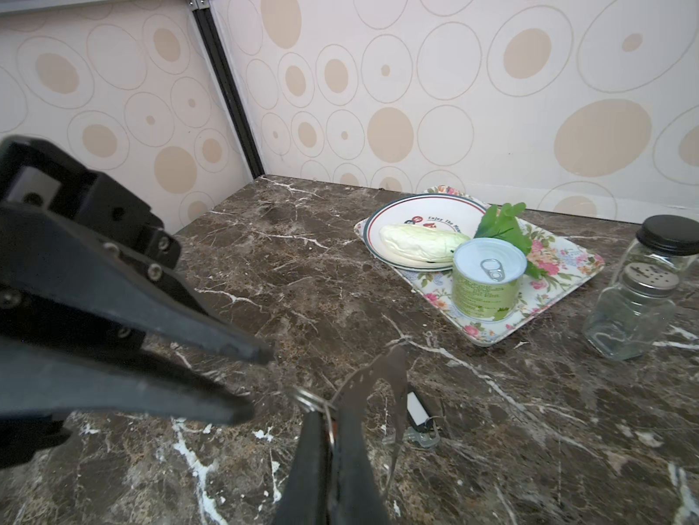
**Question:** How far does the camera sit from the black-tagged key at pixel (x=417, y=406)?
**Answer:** About 30.0 centimetres.

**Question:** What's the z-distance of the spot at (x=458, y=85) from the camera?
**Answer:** About 50.1 centimetres.

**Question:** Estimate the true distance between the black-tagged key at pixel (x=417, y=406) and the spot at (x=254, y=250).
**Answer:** About 39.5 centimetres.

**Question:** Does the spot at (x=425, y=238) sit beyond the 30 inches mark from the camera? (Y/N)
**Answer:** N.

